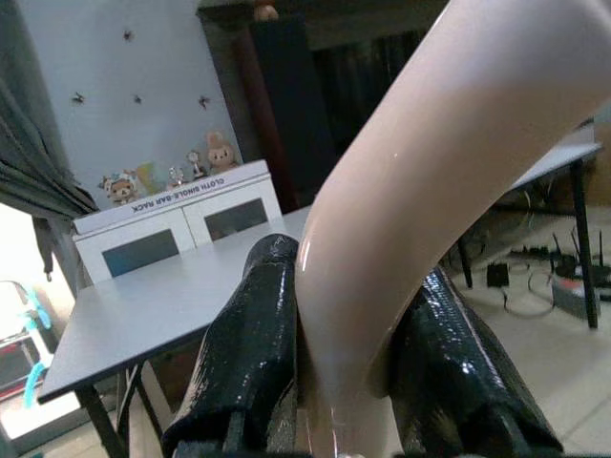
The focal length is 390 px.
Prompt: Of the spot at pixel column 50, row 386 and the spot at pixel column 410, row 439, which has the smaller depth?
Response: the spot at pixel column 410, row 439

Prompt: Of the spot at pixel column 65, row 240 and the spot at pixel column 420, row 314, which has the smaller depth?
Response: the spot at pixel column 420, row 314

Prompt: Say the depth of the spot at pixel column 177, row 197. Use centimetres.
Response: around 118 centimeters

